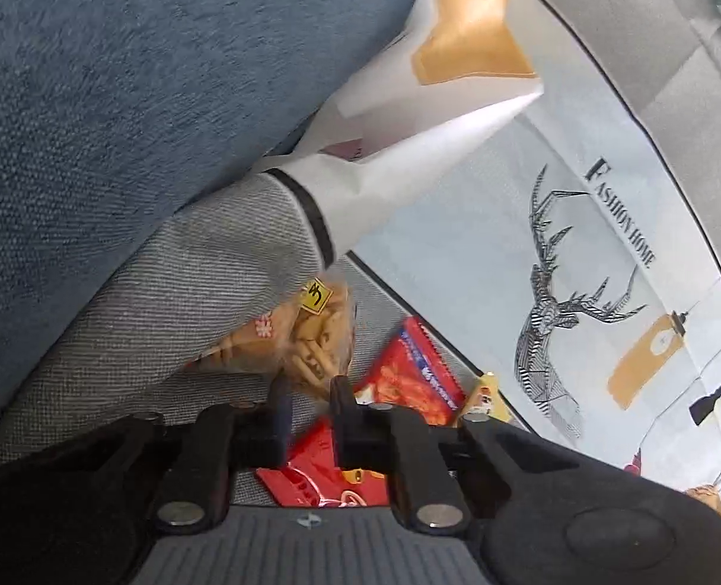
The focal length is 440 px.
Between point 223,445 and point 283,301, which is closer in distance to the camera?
point 223,445

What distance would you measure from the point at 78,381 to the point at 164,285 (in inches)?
1.56

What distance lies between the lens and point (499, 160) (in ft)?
1.197

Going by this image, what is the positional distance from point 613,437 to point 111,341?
0.502 meters

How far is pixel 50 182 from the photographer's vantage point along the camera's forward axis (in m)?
0.056

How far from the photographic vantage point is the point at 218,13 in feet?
0.271

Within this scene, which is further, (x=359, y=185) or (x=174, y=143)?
(x=359, y=185)

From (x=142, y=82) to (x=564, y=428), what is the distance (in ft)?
1.342

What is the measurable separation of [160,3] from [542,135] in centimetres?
36.6

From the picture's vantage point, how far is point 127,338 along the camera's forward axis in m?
0.116

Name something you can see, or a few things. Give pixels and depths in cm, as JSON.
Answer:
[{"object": "blue armrest", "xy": [87, 91], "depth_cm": 5.7}, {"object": "red packet", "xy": [407, 375], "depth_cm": 25.2}, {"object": "folded printed cover", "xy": [443, 61], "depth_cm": 16.8}]

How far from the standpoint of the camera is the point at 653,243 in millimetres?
386

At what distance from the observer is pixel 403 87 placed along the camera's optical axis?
17.8 cm

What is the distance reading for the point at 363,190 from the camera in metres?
0.149

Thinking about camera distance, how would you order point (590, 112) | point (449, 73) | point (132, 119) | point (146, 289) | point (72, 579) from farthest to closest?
1. point (590, 112)
2. point (449, 73)
3. point (146, 289)
4. point (132, 119)
5. point (72, 579)

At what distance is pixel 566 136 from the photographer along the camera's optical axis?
355 millimetres

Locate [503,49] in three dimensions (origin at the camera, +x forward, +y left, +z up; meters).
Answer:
(0.164, -0.065, 0.104)

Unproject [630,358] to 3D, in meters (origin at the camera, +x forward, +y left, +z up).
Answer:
(0.431, -0.310, -0.076)
